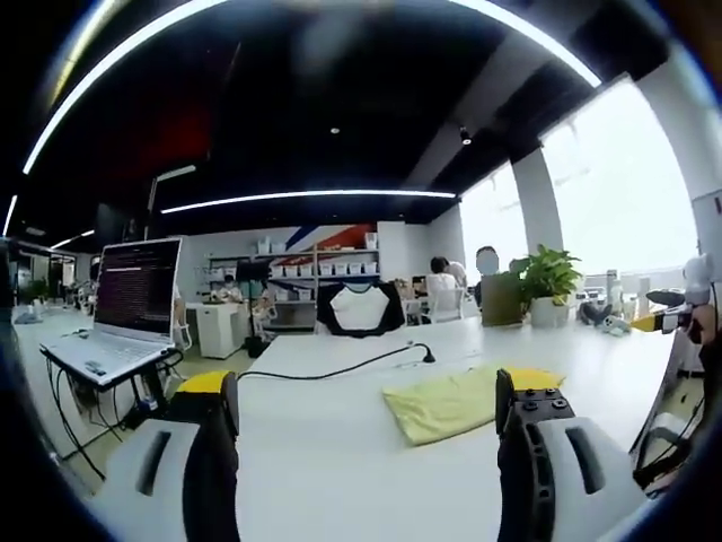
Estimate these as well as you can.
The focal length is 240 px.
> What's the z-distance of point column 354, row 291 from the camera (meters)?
1.34 m
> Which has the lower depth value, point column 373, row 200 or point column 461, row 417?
Point column 461, row 417
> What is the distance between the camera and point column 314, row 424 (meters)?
0.34 m
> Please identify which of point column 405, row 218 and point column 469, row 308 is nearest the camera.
Point column 469, row 308
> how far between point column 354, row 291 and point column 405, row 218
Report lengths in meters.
4.79 m
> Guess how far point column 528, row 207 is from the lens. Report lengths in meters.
2.57 m
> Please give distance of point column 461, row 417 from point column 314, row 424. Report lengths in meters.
0.25 m
